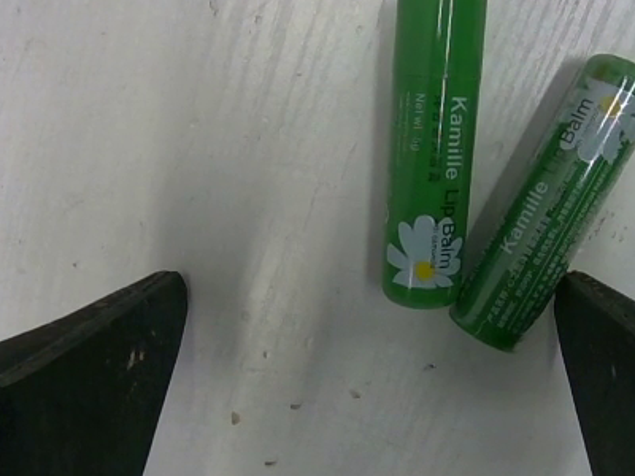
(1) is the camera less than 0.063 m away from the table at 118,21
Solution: nope
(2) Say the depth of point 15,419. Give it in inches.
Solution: 3.6 in
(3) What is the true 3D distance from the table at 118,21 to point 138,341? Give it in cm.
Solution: 7.1 cm
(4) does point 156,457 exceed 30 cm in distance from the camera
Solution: nope
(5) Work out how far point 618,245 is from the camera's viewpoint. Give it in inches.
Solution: 5.7 in
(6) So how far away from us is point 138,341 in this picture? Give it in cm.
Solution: 13.1 cm
